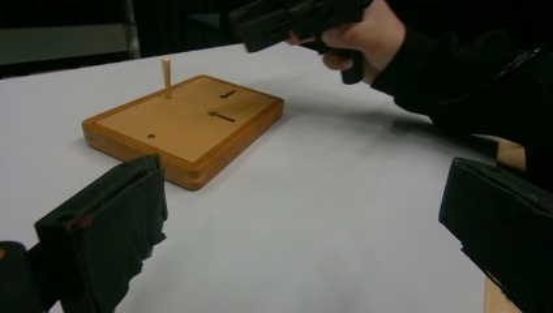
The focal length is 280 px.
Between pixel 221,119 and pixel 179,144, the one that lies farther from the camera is pixel 221,119.
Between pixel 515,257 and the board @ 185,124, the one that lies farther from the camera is the board @ 185,124.
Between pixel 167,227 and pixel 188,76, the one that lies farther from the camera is pixel 188,76.
